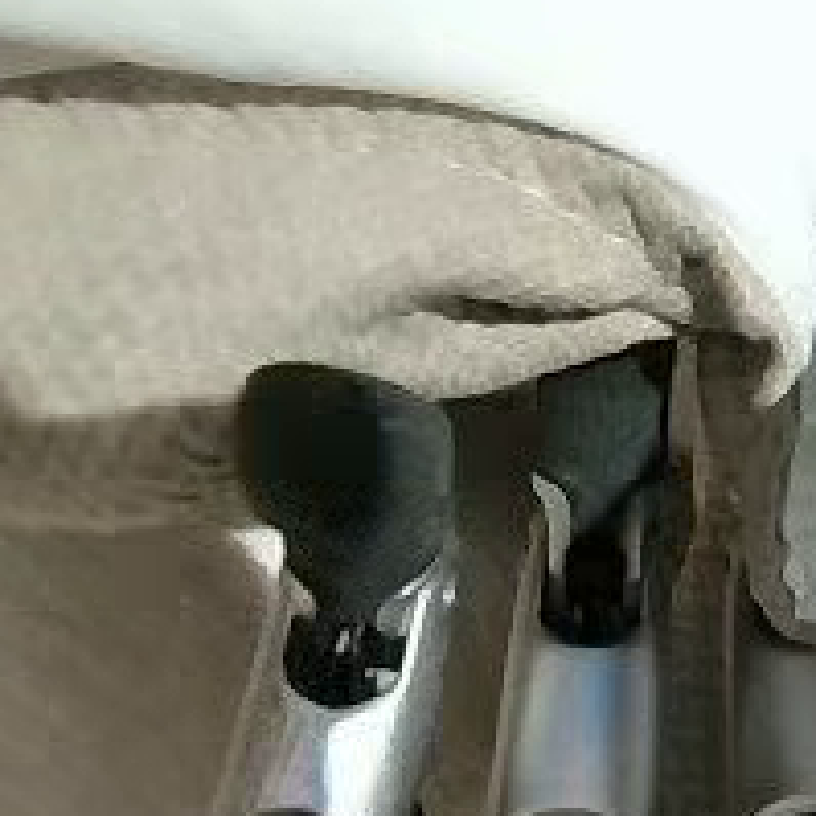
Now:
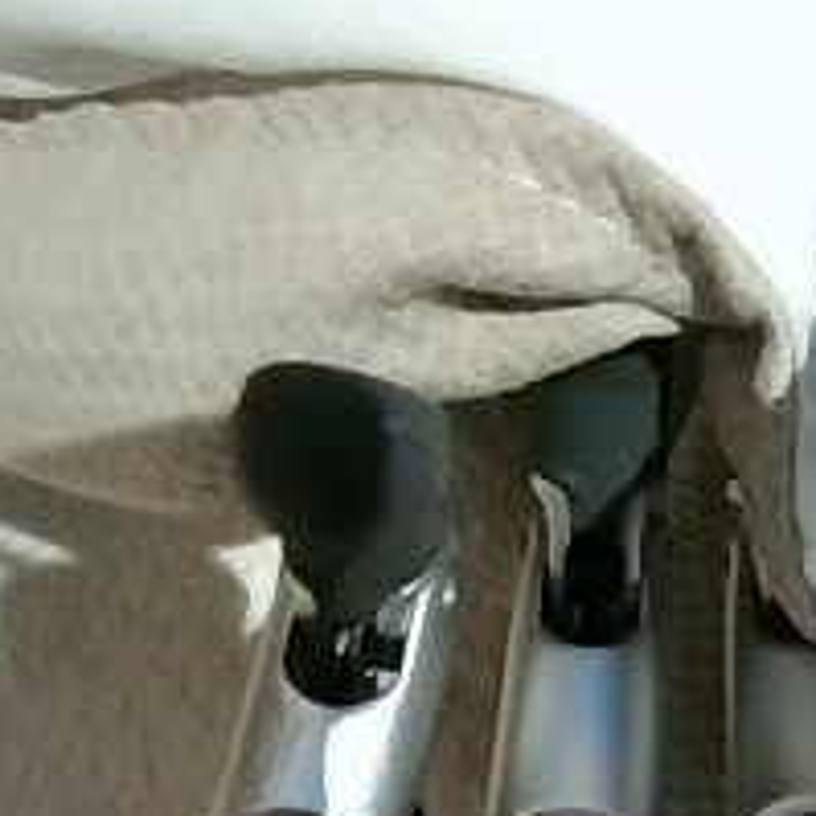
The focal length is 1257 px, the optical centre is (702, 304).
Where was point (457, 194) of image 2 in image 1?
moved
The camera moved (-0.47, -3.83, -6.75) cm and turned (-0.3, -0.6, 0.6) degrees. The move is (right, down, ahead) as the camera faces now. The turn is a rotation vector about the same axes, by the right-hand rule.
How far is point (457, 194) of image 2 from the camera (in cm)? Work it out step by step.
Same point in image 1: it moved, so can't triangulate
Estimated depth ≈ 11.7 cm
